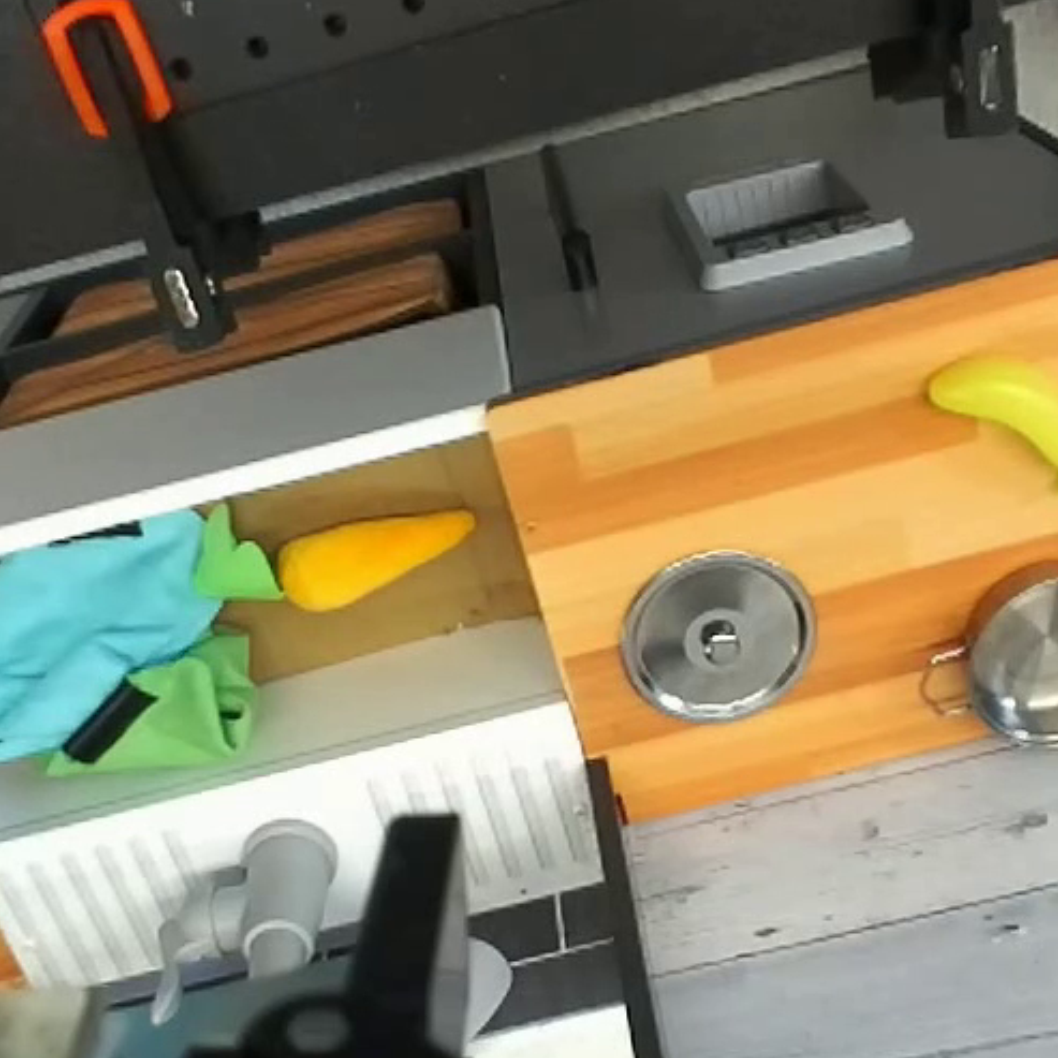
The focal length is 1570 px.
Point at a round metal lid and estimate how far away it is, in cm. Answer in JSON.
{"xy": [722, 610], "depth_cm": 80.1}
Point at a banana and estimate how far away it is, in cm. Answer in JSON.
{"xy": [998, 391], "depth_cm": 73.0}
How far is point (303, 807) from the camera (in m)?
0.850
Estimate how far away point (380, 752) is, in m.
0.836
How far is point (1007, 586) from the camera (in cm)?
80.2
